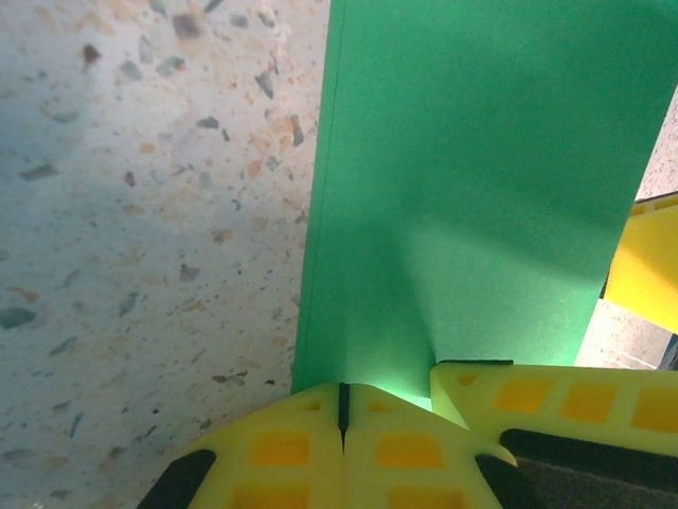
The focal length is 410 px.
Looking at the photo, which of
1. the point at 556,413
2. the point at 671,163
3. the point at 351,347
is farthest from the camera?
the point at 671,163

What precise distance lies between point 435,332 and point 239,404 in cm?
5.2

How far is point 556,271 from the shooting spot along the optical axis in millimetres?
115

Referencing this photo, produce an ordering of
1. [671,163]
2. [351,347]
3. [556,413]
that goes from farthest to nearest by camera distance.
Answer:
[671,163]
[351,347]
[556,413]

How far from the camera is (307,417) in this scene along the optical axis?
2.89 inches

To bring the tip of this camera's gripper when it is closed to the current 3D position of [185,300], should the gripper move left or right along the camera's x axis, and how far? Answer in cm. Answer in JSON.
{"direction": "left", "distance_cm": 2.4}

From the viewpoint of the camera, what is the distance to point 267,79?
59 millimetres

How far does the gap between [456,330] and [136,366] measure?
0.077m

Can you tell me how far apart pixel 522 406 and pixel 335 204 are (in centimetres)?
4.9

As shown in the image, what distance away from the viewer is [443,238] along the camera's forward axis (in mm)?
95

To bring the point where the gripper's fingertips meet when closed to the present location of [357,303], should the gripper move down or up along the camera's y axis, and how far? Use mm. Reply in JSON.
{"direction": "up", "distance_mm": 24}

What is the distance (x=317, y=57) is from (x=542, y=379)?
70 millimetres

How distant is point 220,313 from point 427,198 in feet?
0.159

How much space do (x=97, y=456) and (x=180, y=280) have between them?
0.096 feet

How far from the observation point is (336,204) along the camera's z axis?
75 millimetres

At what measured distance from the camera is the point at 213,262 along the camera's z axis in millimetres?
63

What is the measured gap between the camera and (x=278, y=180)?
0.217ft

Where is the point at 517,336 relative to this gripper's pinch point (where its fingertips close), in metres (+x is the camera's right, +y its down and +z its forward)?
(0.050, -0.010, 0.026)

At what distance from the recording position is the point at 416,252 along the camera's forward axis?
0.092 m

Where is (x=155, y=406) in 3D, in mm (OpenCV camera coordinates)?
(-29, 24, 65)

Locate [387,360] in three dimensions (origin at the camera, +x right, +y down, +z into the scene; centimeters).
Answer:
(1.2, 2.5, 9.9)

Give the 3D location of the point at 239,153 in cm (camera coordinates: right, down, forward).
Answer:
(-1.4, -1.5, 6.0)

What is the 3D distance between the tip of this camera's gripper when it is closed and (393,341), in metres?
0.018

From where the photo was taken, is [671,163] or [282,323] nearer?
[282,323]

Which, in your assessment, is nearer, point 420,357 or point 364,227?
point 364,227

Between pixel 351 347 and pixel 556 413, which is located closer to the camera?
pixel 556 413

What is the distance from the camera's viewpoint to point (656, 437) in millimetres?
55
